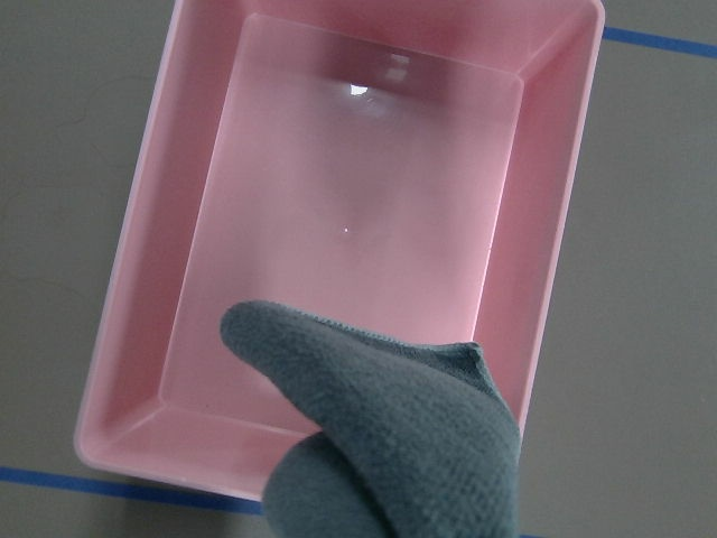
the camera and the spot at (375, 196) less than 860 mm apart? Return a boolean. true
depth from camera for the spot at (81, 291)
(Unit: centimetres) The camera is 38.9 cm from the spot at (81, 291).
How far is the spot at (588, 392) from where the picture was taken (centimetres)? 39.8 cm, roughly.
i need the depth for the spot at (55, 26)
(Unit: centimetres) About 39.3 cm from the camera.
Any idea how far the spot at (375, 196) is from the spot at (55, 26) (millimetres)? Close to 277 mm.
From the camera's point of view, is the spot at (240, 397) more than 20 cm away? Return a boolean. true
